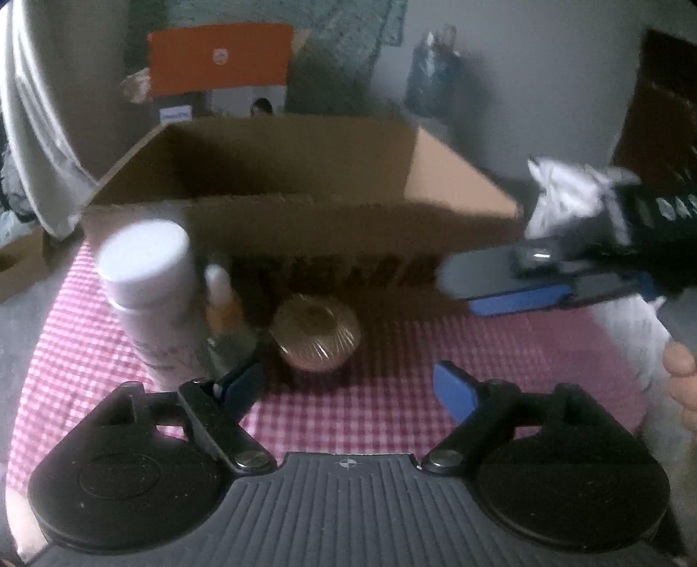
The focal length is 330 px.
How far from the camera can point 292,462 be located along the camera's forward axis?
61 mm

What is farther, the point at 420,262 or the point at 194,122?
the point at 194,122

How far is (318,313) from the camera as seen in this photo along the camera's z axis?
0.673ft

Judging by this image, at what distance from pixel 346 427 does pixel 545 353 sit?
196mm

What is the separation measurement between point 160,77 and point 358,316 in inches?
36.37

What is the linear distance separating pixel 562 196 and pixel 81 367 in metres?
0.819

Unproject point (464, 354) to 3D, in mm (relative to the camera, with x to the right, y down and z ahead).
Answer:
(92, 53, 249)

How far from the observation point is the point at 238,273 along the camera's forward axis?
198 millimetres

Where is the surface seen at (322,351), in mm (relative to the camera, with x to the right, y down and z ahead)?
(-16, 37, 187)

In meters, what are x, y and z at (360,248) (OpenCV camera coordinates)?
(0.006, -0.025, 0.206)

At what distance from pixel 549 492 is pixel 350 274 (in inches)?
7.28

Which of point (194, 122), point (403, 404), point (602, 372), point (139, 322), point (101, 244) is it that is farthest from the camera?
point (194, 122)

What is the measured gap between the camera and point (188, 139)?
31.0 centimetres

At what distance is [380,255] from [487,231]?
80 millimetres

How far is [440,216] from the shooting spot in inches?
7.85

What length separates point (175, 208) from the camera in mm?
157

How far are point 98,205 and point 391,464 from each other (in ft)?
0.716

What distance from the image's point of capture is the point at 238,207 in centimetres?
16.7

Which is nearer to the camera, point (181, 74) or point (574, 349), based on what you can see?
point (574, 349)

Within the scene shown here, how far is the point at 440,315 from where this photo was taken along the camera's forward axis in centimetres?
27.4

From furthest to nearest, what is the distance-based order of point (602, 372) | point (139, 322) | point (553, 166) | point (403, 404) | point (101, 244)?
point (553, 166) > point (602, 372) > point (403, 404) > point (101, 244) > point (139, 322)

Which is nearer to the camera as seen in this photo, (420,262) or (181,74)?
(420,262)

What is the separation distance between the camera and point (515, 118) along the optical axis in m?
1.716
